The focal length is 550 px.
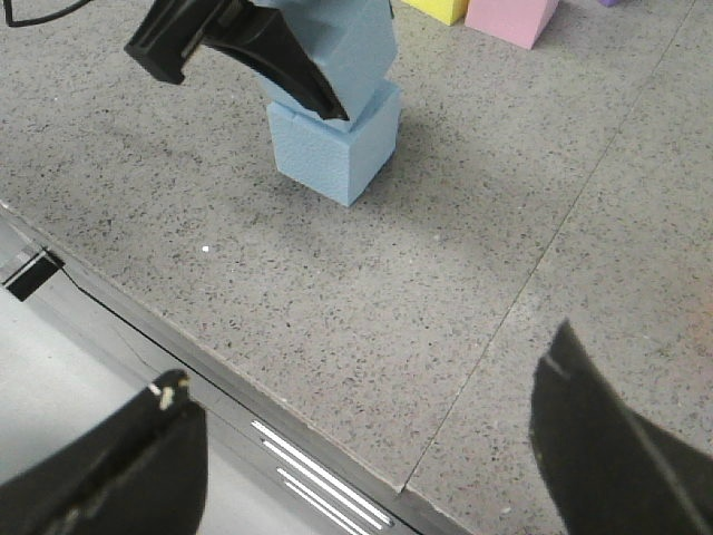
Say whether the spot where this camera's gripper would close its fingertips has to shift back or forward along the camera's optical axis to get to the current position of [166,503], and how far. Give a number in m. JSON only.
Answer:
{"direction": "back", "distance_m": 0.019}

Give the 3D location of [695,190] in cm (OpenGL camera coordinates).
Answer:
(23.6, 4.4, -38.1)

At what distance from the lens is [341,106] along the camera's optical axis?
0.29 m

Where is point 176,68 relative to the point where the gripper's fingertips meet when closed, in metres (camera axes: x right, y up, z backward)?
(-0.075, 0.108, -0.108)

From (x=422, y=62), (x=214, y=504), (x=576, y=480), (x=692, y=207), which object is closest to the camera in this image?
(x=576, y=480)

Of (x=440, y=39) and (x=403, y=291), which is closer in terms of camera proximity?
(x=403, y=291)

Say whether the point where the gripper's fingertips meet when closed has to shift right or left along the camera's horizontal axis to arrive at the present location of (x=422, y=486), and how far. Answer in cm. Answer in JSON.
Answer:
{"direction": "right", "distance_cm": 3.2}

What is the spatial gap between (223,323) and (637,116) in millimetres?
338

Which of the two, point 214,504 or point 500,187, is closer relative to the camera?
point 500,187

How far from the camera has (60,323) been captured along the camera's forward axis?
1215 millimetres

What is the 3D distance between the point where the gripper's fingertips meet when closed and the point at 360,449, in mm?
183

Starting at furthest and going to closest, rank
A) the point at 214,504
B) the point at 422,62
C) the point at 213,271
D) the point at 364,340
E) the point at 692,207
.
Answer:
1. the point at 214,504
2. the point at 422,62
3. the point at 692,207
4. the point at 213,271
5. the point at 364,340

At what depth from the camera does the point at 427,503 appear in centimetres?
27.6

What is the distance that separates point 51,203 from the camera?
0.36 m

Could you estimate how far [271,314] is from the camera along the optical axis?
32.4 cm

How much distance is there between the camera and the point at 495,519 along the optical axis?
0.27 meters

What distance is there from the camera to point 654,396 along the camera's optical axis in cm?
30.4

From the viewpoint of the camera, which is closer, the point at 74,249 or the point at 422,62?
the point at 74,249

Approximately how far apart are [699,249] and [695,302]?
41mm

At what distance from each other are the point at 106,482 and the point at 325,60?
227 mm

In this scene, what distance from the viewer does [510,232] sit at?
35.9 cm

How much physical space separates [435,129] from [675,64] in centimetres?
21.5

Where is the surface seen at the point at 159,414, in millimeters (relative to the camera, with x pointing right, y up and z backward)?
(-33, -27, -94)

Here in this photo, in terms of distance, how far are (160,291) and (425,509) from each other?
0.19m

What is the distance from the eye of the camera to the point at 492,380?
1.006ft

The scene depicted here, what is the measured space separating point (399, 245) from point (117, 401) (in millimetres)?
978

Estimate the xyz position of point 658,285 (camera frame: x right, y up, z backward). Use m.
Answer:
(0.188, -0.019, -0.340)
